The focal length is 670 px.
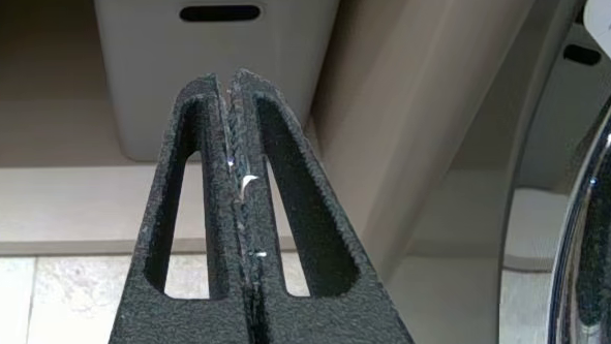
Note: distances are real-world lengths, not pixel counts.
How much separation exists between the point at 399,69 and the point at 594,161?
27.3 centimetres

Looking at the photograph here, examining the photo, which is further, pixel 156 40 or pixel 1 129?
pixel 1 129

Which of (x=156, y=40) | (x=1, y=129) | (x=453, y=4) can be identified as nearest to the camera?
(x=453, y=4)

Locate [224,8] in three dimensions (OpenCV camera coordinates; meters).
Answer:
(-0.078, -0.158, 0.633)

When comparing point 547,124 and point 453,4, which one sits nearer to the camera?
point 547,124

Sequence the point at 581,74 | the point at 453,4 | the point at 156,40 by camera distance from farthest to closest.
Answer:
the point at 156,40 > the point at 453,4 > the point at 581,74

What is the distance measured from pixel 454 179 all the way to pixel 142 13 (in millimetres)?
322

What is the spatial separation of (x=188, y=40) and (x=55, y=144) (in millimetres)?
279

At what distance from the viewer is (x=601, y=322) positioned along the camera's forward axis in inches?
14.24

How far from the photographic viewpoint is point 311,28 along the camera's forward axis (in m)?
0.677

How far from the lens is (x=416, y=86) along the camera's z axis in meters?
0.561

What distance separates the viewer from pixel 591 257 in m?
0.353

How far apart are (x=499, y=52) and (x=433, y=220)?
0.444 feet

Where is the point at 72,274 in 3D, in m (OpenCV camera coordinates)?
(-0.273, 0.121, 0.761)

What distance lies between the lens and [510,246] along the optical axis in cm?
41.0

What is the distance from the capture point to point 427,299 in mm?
564

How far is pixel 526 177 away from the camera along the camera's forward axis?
393mm

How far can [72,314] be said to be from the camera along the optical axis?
28.86 inches

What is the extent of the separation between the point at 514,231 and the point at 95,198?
1.750ft

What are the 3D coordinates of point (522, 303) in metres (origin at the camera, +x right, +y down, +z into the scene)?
(0.115, 0.070, 0.400)

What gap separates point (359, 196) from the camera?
726 mm

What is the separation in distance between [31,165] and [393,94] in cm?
46.2

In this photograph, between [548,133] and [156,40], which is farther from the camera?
[156,40]
